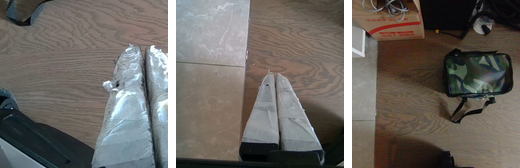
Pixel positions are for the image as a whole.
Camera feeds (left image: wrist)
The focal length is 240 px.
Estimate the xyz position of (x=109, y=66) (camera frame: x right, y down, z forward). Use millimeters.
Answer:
(61, -40, 554)

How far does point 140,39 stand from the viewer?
52.5 cm

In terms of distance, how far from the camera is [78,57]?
22.41 inches

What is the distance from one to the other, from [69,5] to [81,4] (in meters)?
0.03

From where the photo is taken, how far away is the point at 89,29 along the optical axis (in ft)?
1.80

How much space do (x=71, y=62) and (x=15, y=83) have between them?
0.15 metres

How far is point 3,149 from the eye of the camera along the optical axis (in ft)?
1.17

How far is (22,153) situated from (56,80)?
0.871 ft

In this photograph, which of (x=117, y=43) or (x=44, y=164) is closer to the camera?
(x=44, y=164)

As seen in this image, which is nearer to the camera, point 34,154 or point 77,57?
point 34,154

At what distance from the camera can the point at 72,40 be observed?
564mm

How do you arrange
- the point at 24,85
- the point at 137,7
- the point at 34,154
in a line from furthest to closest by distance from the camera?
the point at 24,85 → the point at 137,7 → the point at 34,154

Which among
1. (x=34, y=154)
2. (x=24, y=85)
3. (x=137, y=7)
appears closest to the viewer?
(x=34, y=154)

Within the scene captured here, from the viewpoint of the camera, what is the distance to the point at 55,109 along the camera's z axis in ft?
2.01

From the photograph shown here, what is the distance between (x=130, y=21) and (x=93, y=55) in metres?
0.11

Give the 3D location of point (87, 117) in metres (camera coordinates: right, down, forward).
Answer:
(0.012, 0.082, 0.598)

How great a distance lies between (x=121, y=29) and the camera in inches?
20.91

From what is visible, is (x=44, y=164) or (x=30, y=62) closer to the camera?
(x=44, y=164)

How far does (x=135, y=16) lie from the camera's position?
517mm

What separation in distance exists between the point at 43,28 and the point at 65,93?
16.2 centimetres

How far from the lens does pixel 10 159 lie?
359 mm

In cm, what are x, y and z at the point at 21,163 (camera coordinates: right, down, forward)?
(-8.4, 11.1, 35.9)

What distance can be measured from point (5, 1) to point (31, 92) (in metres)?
0.22
